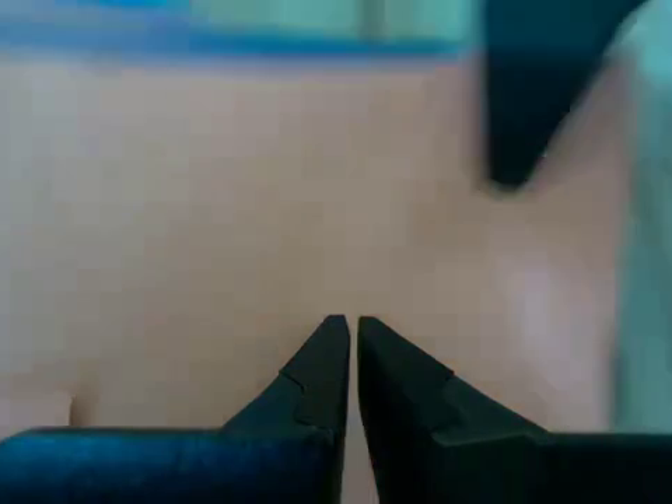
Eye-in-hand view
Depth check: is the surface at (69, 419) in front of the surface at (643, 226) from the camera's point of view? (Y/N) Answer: Y
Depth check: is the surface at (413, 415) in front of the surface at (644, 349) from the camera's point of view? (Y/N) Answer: Y
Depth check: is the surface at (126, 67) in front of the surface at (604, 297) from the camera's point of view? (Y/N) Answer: Y
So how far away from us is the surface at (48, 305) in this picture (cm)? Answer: about 10.0 cm
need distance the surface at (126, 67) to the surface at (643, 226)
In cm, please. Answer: about 21.2 cm
